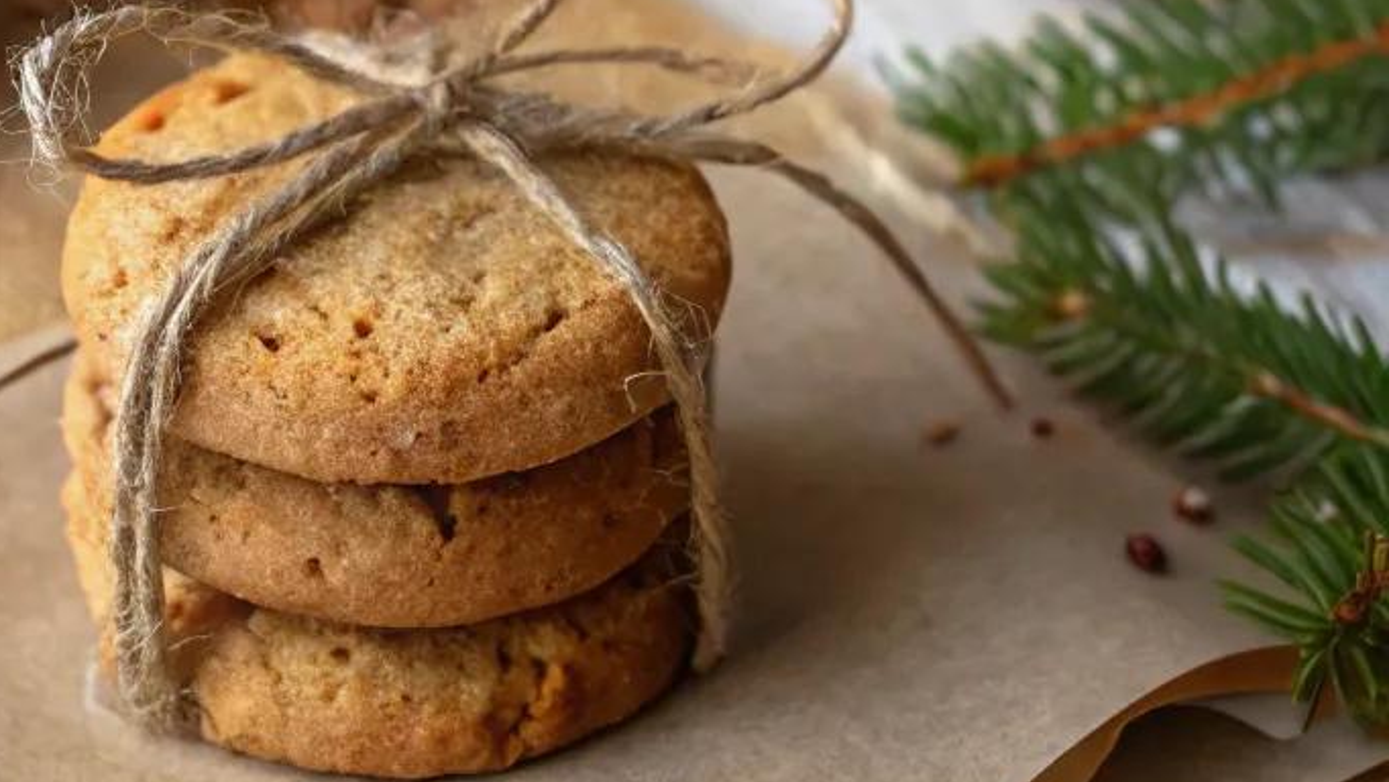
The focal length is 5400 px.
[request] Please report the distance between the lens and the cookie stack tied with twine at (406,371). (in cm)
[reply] 47.7 cm
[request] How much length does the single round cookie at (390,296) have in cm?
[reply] 5.8 cm
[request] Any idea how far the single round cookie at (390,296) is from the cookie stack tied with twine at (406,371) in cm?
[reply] 0.9 cm
